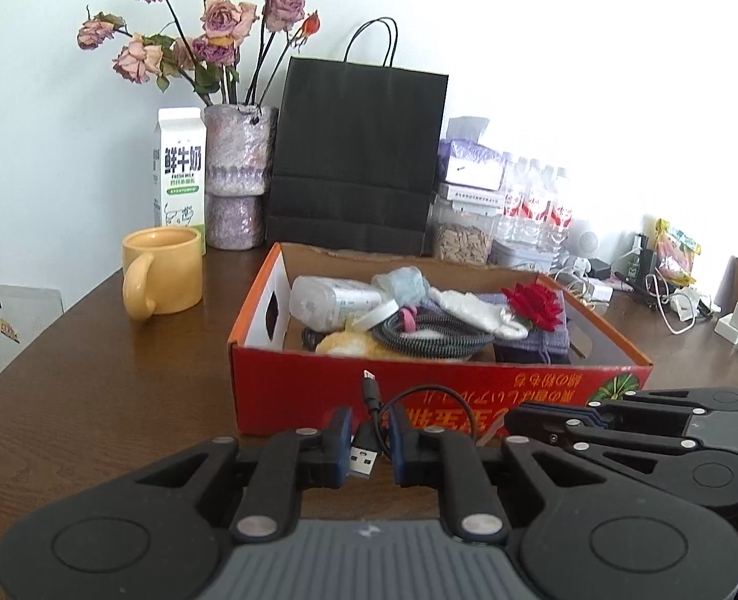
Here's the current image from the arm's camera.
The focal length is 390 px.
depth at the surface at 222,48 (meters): 0.410
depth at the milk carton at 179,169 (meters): 0.493
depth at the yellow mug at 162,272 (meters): 0.358
